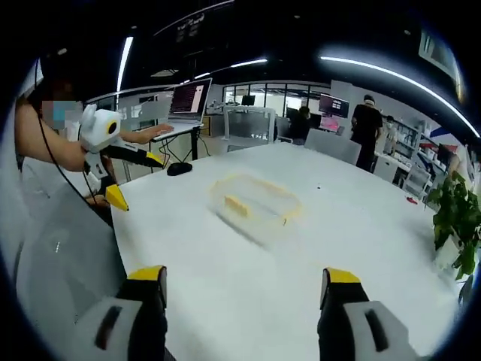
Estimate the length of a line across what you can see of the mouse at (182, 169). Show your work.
Real span ≈ 9.3 cm
Endpoints: (167, 169), (192, 169)
Span in the image = 192 − 167 = 25 px
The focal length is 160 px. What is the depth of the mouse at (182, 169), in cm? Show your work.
Depth = focal length × real span / span in the image = 160 × 9.3 / 25 = 59.5 cm
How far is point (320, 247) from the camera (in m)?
0.28
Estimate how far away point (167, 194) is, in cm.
43.4
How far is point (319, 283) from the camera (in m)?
0.21
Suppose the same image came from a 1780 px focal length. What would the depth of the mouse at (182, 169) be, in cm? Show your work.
Depth = focal length × real span / span in the image = 1780 × 9.3 / 25 = 662.2 cm
